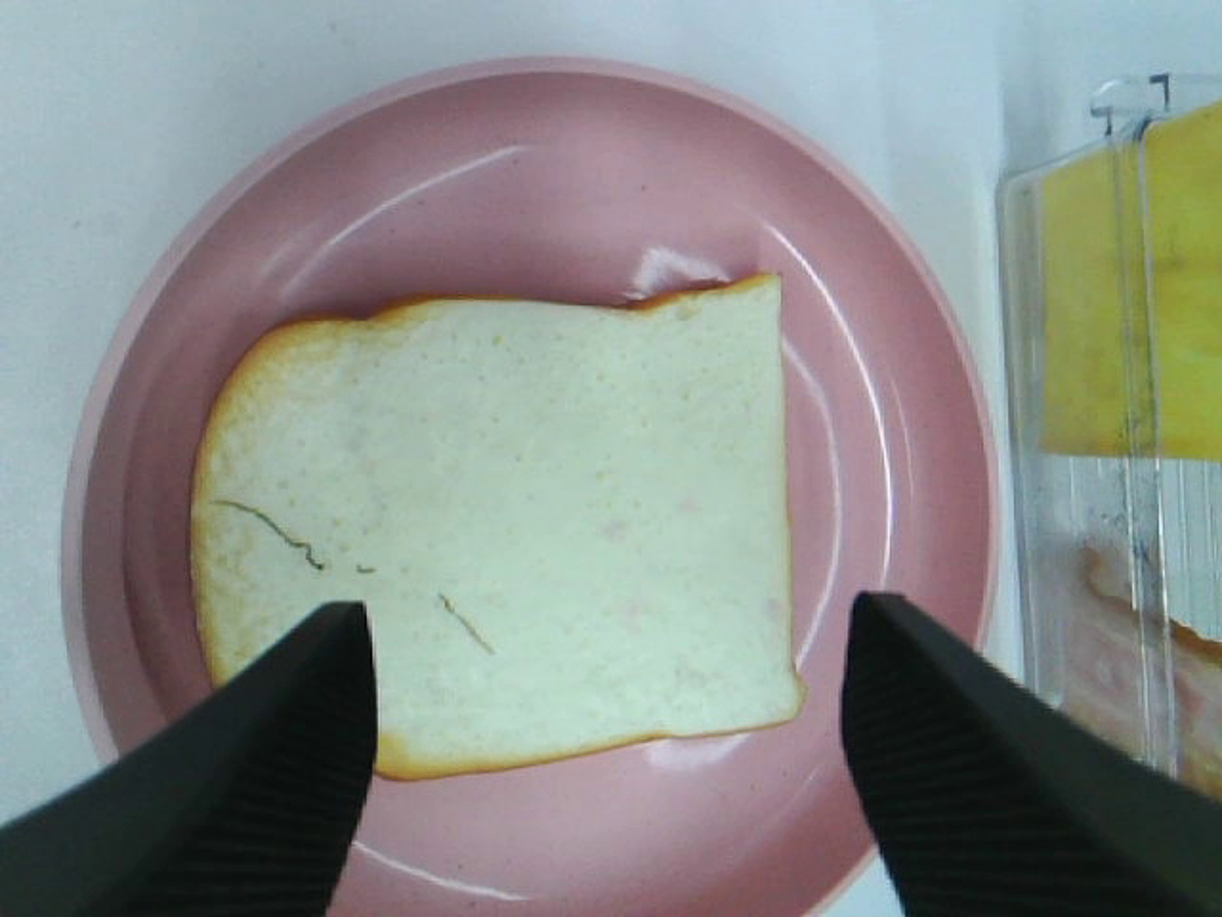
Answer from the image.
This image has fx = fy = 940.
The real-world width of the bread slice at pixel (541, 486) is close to 12.8 centimetres.
